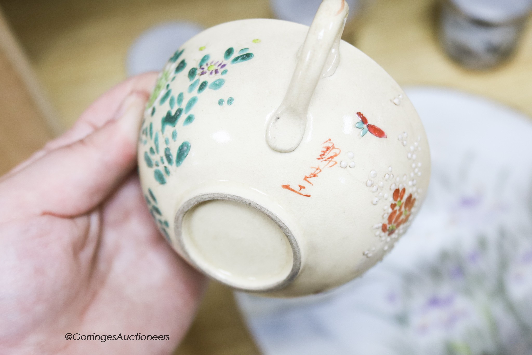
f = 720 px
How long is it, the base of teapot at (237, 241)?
roughly 1.7 in
